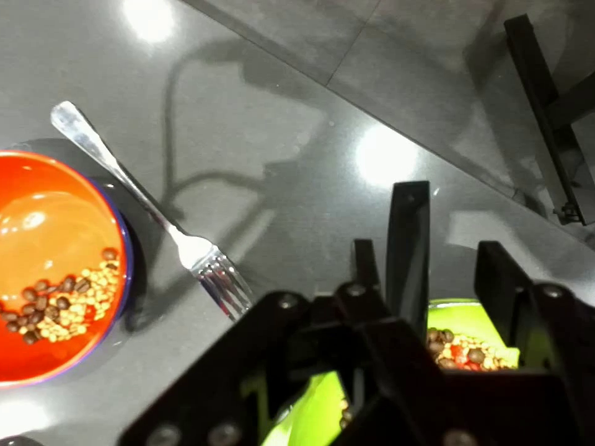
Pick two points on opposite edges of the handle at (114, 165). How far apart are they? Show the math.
Actual size: about 12.9 cm
Opposite edges: (55, 106), (181, 232)
Size in pixels = sqrt((181 - 55)^2 + (232 - 106)^2) = 178 px
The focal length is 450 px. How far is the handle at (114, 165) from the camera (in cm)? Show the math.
Distance from the camera = focal length * actual size / size in pixels = 450 * 12.9 / 178 = 32.6 cm
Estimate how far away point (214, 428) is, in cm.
7.9
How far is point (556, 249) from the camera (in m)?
0.327
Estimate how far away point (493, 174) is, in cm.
125.0
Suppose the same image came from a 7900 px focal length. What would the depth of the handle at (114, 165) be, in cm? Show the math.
Distance from the camera = focal length * actual size / size in pixels = 7900 * 12.9 / 178 = 572.5 cm
